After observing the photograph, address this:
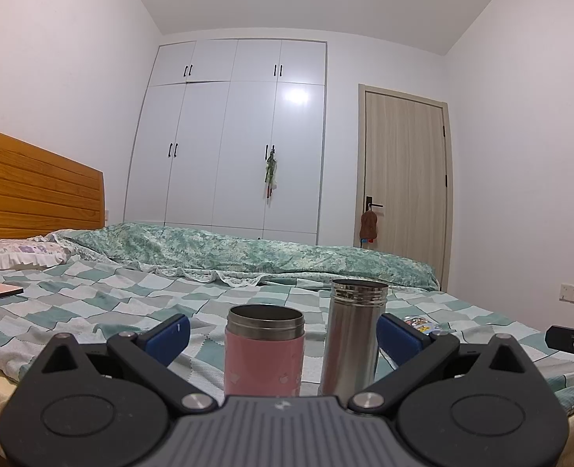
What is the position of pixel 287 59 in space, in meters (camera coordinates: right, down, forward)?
(0.007, -1.620, 2.399)

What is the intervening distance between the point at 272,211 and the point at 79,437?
7.630 ft

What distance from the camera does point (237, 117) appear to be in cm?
238.4

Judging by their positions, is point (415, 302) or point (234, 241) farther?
point (234, 241)

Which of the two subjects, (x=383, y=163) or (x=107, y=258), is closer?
(x=107, y=258)

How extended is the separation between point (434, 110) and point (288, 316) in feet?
9.196

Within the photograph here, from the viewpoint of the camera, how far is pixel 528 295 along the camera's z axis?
1325mm

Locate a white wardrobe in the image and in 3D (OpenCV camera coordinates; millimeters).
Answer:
(230, 139), at (-476, -802, 2379)

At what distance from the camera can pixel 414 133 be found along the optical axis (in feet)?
7.768

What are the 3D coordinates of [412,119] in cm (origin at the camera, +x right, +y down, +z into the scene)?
(114.6, -104.9, 237.2)

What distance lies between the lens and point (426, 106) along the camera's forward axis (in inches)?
93.49

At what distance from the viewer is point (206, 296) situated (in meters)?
0.815

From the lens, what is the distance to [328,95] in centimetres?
238.3

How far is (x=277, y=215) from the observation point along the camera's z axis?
2.351 metres

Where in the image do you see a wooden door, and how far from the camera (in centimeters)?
(403, 170), 235.8 centimeters

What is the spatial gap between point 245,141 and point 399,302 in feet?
6.319

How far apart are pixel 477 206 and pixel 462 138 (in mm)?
667

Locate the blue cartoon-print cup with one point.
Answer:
(419, 322)

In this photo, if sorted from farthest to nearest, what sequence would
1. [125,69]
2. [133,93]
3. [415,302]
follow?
1. [133,93]
2. [125,69]
3. [415,302]

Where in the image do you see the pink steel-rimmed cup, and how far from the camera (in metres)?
(264, 353), 0.251 metres

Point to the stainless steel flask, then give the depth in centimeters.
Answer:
(352, 335), 27.5 centimeters

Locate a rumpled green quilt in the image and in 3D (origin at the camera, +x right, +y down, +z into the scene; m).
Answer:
(246, 257), at (-0.165, 0.096, 1.193)

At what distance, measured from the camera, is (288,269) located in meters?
1.128
